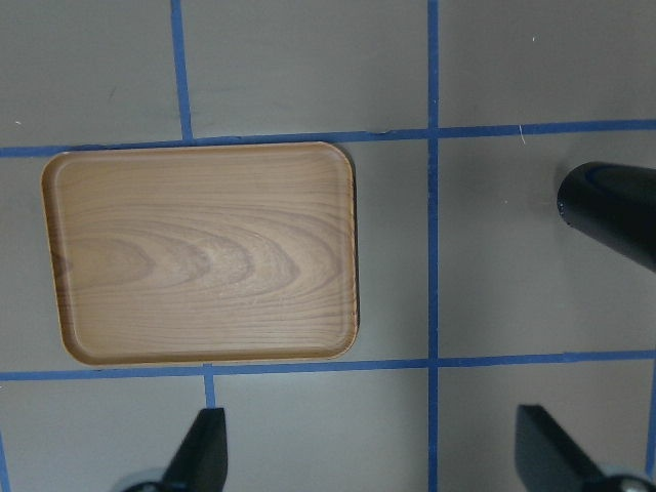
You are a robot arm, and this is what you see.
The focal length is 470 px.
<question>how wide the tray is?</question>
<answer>31.3 cm</answer>
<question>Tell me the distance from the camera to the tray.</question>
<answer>49.0 cm</answer>
